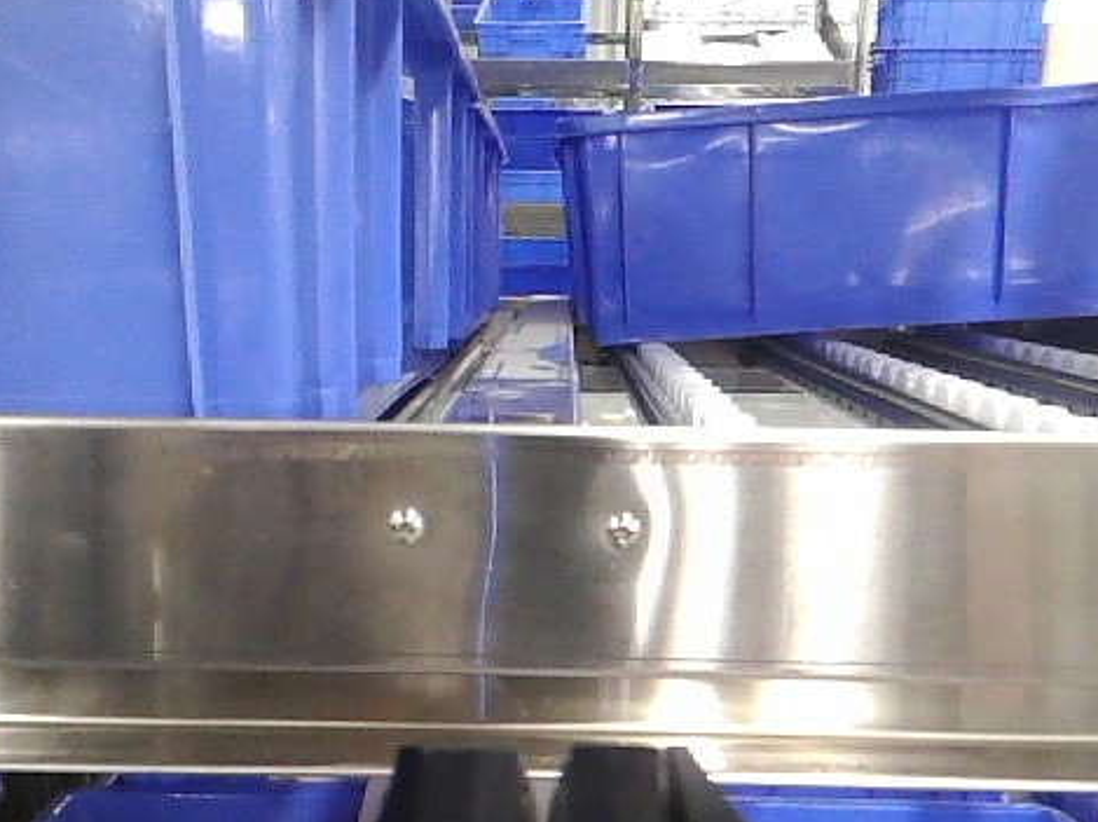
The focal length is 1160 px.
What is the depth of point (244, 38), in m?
0.29
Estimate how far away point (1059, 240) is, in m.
0.91
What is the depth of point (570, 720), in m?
0.31
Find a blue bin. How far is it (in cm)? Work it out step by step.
Location: (794, 233)
Opposite edges: (872, 96), (886, 325)
Apparent size = √((886 − 872)² + (325 − 96)²) = 229 px
Physical size ≈ 17.3 cm
Distance = focal length × physical size ÷ apparent size = 1160 × 17.3 ÷ 229 = 87.6 cm
